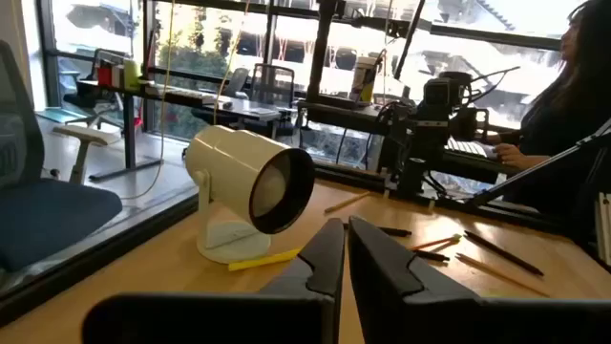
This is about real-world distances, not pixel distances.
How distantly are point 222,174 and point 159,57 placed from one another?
371.7cm

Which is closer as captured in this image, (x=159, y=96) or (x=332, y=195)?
(x=332, y=195)

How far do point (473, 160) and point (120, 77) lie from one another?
2438 millimetres

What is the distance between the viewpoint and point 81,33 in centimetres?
356.1

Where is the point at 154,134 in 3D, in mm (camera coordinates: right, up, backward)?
(-1813, 486, -3626)

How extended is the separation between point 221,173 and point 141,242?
161mm

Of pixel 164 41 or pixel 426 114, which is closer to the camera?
pixel 426 114

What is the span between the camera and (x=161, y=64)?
3474 mm

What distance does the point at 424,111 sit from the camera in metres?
0.611

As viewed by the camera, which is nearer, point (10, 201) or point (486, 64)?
point (10, 201)

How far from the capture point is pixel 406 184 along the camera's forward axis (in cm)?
74.2

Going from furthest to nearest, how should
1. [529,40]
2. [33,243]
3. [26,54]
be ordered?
[26,54] → [529,40] → [33,243]

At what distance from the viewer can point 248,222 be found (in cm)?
34.8

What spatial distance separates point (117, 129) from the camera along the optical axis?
3.504m

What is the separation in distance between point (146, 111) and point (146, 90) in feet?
4.894

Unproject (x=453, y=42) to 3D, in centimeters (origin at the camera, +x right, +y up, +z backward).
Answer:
(139.1, 126.9, -292.9)

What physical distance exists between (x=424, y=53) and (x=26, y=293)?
333.1 cm

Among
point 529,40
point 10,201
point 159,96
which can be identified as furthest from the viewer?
point 529,40

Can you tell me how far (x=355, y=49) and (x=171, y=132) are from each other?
2237 mm

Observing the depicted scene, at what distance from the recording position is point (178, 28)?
3.370 meters

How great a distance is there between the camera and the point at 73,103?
12.027 feet

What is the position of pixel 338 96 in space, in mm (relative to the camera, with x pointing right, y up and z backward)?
(120, 313, -1232)

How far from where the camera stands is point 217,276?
14.70 inches
